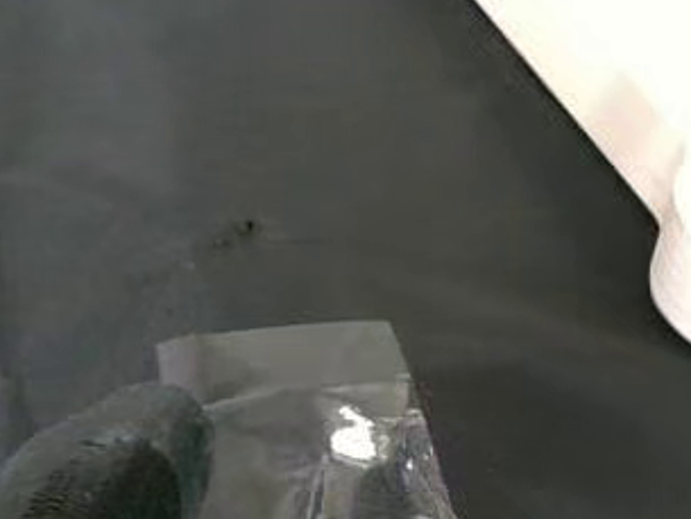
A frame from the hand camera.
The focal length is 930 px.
camera range to pixel (202, 243) (centimetres):
26.8
pixel (69, 282) depth value (centimetres):
26.1
pixel (572, 386) range from camera (centimetres):
23.6
farther from viewpoint pixel (96, 132) vs pixel (48, 275):
pixel (96, 132)
pixel (313, 230) depth (from camera) (centimetres):
27.1
depth reading for pixel (608, 508) (centimetres):
21.6
pixel (96, 132) to pixel (608, 508) straight line (centimetres):
19.5
estimated 3D distance, pixel (572, 386) to pixel (313, 230) (centimetres):
8.7
